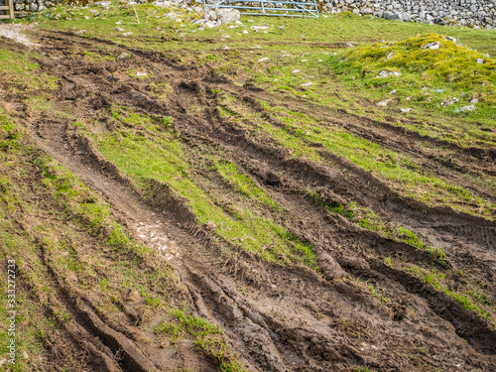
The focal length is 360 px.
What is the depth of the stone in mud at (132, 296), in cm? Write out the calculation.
Edge pixels: (122, 295), (140, 295)
True size: about 28.7 cm
Size in the image = 140 - 122 = 18 px
Depth = focal length * true size / size in the image = 360 * 28.7 / 18 = 574.0 cm
